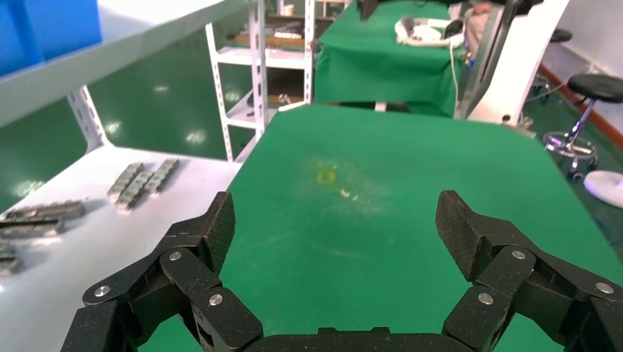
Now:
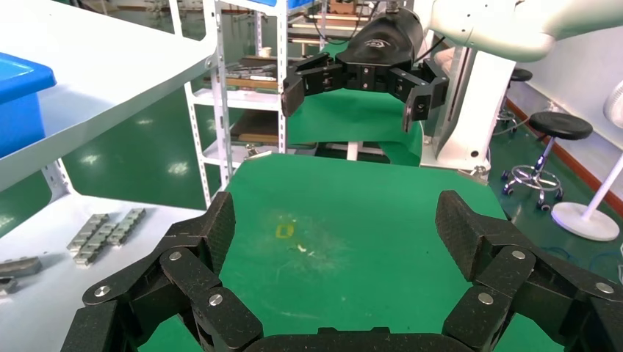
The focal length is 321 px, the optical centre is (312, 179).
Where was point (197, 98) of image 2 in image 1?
[221, 56]
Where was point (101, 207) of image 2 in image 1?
[136, 157]
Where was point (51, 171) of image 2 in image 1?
[86, 121]
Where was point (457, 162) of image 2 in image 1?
hidden
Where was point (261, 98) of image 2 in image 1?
[286, 56]
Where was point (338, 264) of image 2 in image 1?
[383, 209]
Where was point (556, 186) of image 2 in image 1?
[591, 154]
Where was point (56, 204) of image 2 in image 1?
[91, 154]
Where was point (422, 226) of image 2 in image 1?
[467, 175]
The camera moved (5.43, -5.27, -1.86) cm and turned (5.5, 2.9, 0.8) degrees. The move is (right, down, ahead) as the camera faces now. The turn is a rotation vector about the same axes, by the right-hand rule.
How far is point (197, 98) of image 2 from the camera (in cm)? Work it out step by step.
In image 1: (221, 56)
Lens distortion: small
Without the rotation = (221, 56) rotated by (-5.5, -2.9, -0.8) degrees = (205, 90)
Shift in x = 205 − 197 = 8 px, too small to triangulate
Depth by eye ≈ 210.5 cm
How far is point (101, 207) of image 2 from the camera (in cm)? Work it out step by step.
In image 1: (136, 157)
Lens distortion: small
Without the rotation = (136, 157) rotated by (-5.5, -2.9, -0.8) degrees = (114, 190)
Shift in y = 190 − 207 = -17 px
Pixels from centre = 190 − 179 = 11 px
Depth = (focal length × move down − pixels from centre × move ahead) ÷ shift = (321 × (-5.27) − 11 × (-1.86)) ÷ (-17) = (-1691.67 − (-20.46)) ÷ (-17) = -1671.21 ÷ (-17) = 98.3 cm
